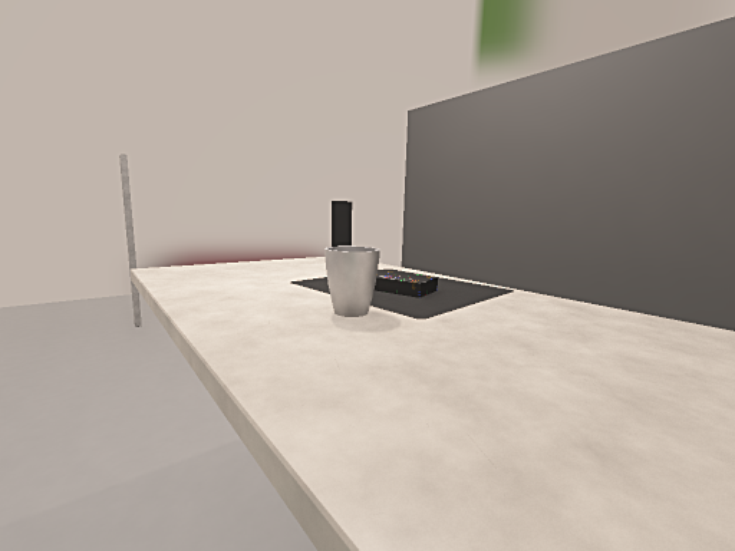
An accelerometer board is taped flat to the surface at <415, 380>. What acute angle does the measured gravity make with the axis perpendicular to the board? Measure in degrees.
0 degrees.
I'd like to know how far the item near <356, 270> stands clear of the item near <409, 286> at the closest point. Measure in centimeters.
11.3 centimeters.
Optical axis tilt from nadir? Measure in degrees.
80 degrees.
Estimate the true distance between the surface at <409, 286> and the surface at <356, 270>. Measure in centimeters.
18.0 centimeters.
